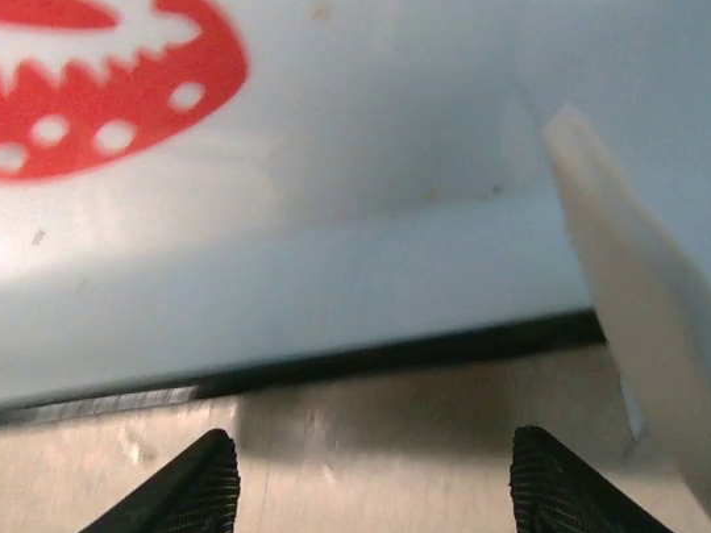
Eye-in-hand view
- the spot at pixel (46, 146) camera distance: 0.086 meters
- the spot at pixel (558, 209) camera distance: 0.083 meters
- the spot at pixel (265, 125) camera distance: 0.084 meters
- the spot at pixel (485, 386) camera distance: 0.096 meters
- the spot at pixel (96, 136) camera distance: 0.085 meters
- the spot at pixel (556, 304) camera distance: 0.079 meters
